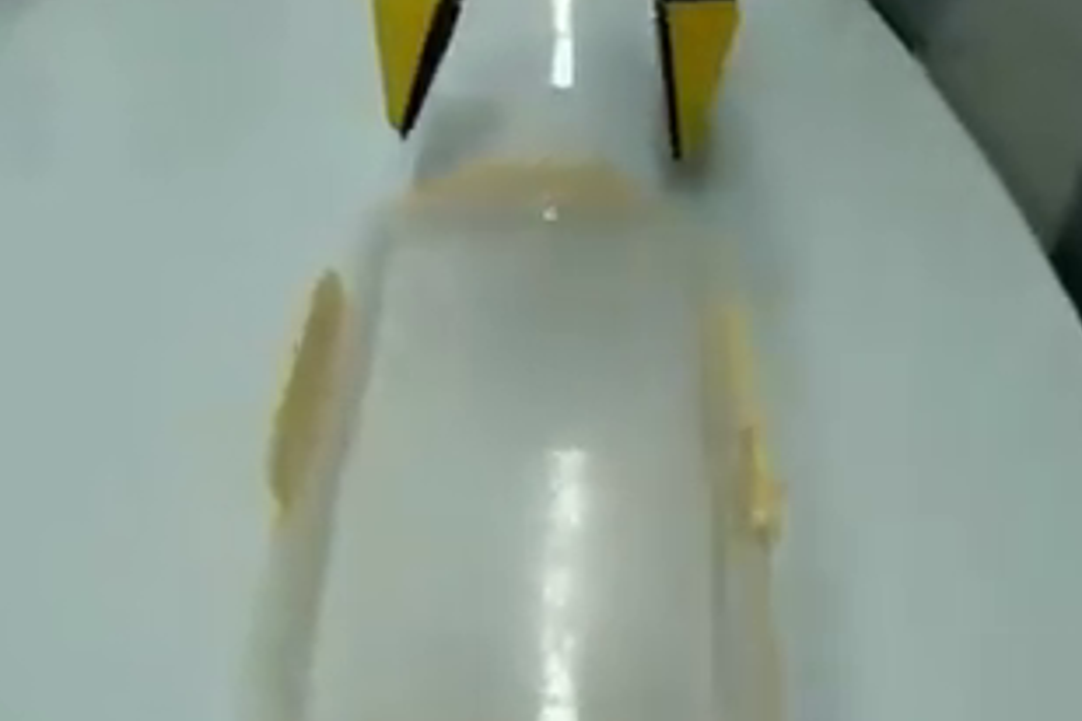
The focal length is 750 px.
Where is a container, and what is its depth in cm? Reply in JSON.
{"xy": [516, 649], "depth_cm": 15.7}
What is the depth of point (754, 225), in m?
0.226
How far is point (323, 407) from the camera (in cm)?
19.1
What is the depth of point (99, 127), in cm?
29.5
